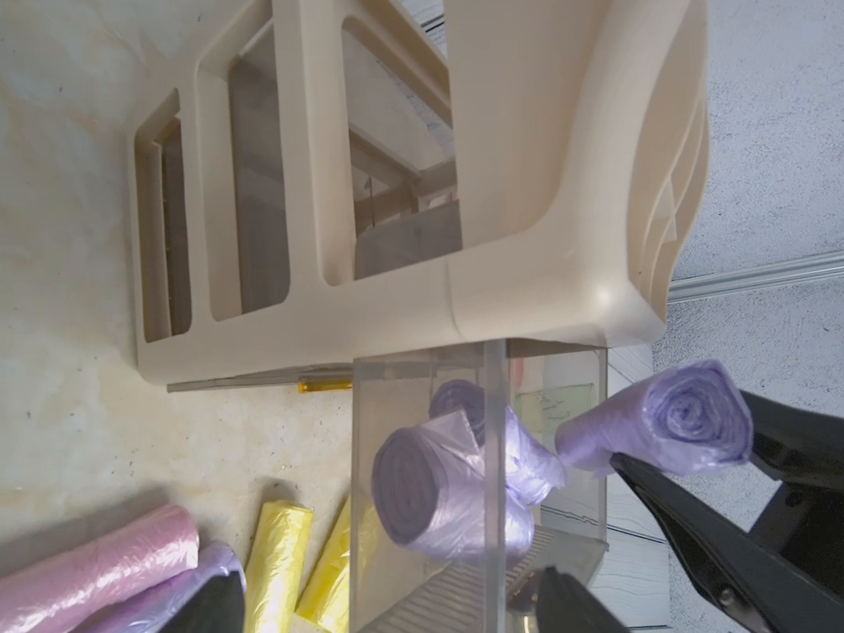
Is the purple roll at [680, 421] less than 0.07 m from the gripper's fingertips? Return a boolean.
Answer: false
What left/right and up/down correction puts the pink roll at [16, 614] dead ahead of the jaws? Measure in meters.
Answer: left: 0.159; down: 0.082
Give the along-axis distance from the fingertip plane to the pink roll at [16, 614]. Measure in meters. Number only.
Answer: 0.046
